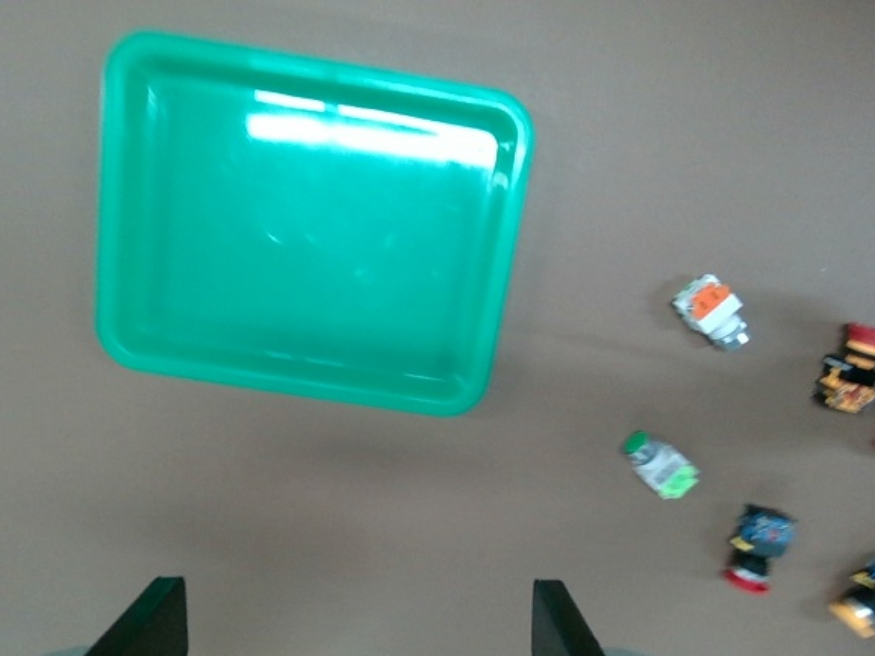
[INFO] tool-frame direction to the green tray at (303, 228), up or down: up
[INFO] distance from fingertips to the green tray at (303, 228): 15 in
